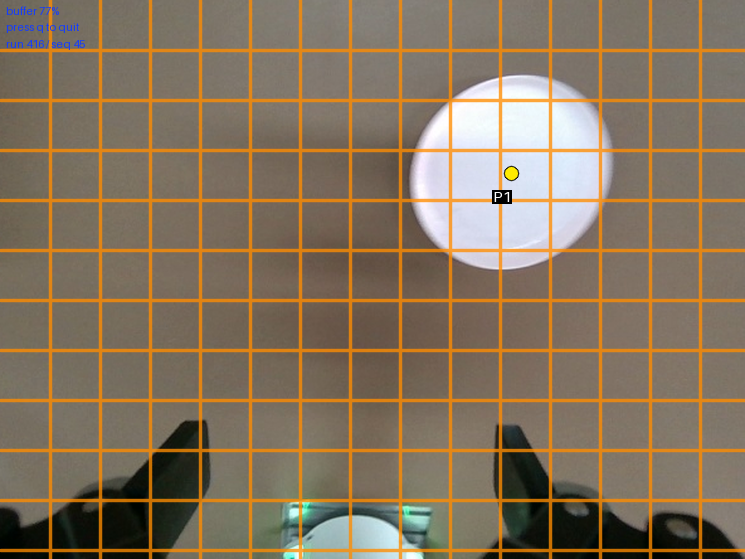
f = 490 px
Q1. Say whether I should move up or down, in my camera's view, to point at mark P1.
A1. I'd say up.

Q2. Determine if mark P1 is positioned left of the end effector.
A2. No

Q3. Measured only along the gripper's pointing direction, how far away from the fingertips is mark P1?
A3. About 12.7 inches along the axis.

